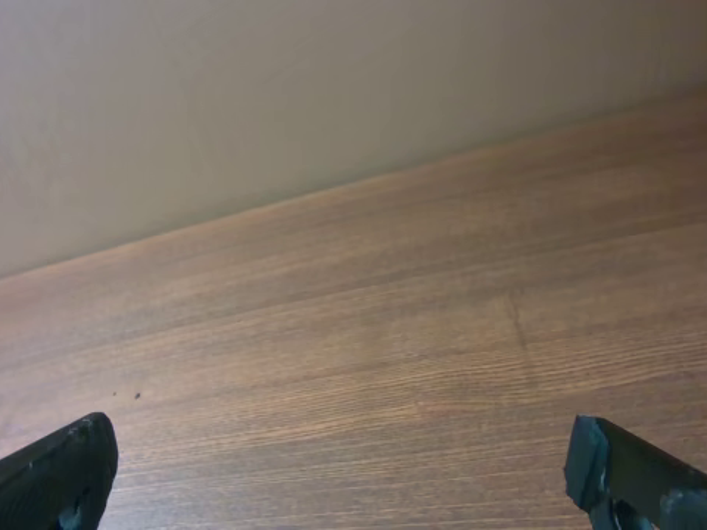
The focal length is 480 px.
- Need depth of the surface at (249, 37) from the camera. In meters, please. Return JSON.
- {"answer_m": 0.540}
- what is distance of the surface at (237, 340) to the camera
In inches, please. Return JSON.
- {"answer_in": 16.5}
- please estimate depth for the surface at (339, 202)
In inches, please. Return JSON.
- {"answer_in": 23.0}
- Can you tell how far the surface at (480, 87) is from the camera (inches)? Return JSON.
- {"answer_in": 22.5}
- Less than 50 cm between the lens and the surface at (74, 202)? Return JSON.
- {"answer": false}
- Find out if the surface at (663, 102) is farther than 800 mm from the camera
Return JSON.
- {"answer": false}
